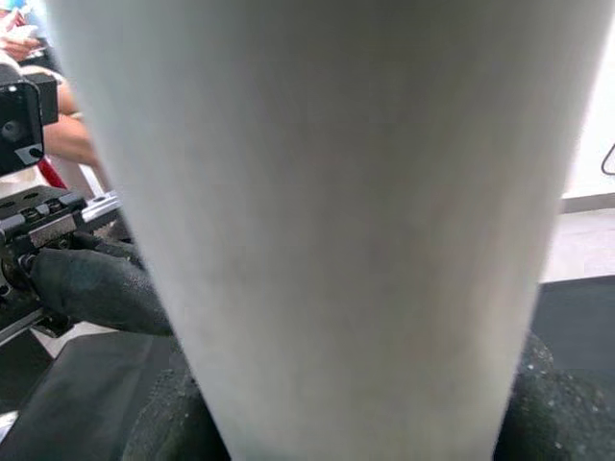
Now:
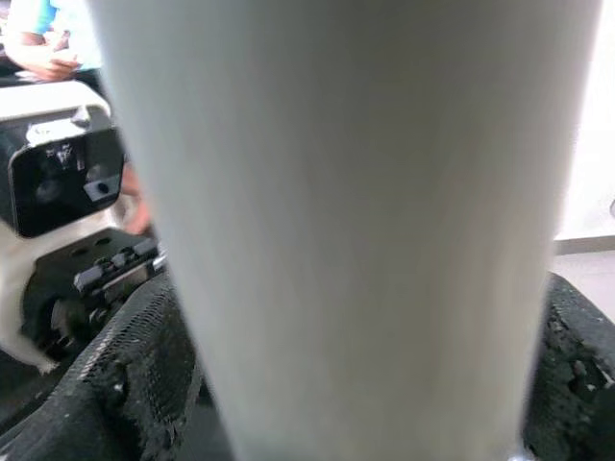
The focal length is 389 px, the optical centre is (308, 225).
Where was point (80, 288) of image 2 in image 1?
[3, 233]
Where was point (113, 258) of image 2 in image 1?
[37, 207]
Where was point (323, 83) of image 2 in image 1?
out of view
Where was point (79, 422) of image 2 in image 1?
out of view
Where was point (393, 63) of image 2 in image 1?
out of view
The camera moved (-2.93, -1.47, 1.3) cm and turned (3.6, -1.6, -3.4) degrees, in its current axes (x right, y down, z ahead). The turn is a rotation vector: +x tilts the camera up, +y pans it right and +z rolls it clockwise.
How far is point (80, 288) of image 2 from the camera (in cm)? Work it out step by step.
Match in image 1: (3, 233)
Lens distortion: small
Without the rotation = (3, 233) rotated by (-3.6, 1.6, 3.4) degrees = (19, 240)
Shift in x = 19 − 80 = -61 px
Pixels from centre = 19 − 308 = -289 px
Depth = (focal length × move right − pixels from centre × move ahead) ÷ shift = (389 × (-2.93) − (-289) × 1.3) ÷ (-61) = (-1139.77 − (-375.7)) ÷ (-61) = -764.07 ÷ (-61) = 12.5 cm
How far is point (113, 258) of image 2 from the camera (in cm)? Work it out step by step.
Match in image 1: (37, 207)
Lens distortion: small
Without the rotation = (37, 207) rotated by (-3.6, 1.6, 3.4) degrees = (54, 216)
Shift in x = 54 − 113 = -59 px
Pixels from centre = 54 − 308 = -254 px
Depth = (focal length × move right − pixels from centre × move ahead) ÷ shift = (389 × (-2.93) − (-254) × 1.3) ÷ (-59) = (-1139.77 − (-330.2)) ÷ (-59) = -809.57 ÷ (-59) = 13.7 cm
